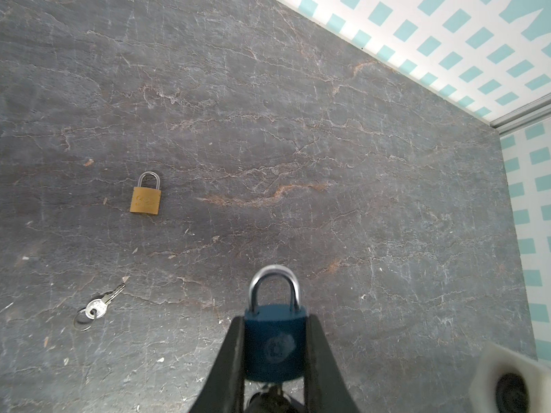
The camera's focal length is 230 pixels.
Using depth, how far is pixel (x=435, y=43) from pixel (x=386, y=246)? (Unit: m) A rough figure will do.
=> 0.38 m.
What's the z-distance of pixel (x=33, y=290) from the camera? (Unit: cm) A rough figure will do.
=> 19 cm.
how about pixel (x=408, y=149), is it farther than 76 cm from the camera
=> No.
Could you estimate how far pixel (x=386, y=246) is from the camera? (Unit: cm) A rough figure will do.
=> 34 cm.
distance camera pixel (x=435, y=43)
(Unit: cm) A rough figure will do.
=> 44 cm.
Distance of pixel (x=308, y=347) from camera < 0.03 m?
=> No.
